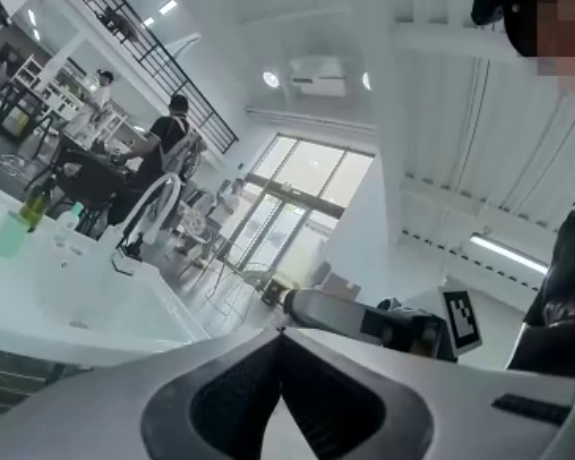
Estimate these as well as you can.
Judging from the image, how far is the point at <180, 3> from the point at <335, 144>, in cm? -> 492.9 centimetres
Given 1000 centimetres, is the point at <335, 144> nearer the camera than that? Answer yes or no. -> yes
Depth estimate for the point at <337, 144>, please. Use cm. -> 543.0 centimetres
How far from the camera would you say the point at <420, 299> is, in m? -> 0.211 metres
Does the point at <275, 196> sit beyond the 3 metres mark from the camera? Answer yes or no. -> yes
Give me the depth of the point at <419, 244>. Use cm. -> 379.5 centimetres
